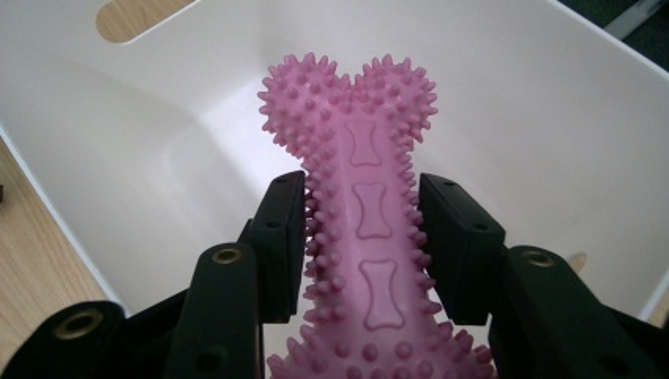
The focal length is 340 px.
Q1. Please determine whether pixel (x=530, y=52) is closer to the camera than the pink spiked bone toy at pixel (x=358, y=207).
A1. no

Q2. For this image, determine the depth of pixel (x=464, y=223).
A2. 7.7cm

Q3. I'd like the distance from the camera to pixel (x=57, y=56).
A3. 17.9cm

Q4. Which one is closer up, pixel (x=276, y=226) or pixel (x=641, y=286)?
A4. pixel (x=276, y=226)

Q5. Tell me the distance from the viewpoint to pixel (x=43, y=198).
A5. 10.2cm

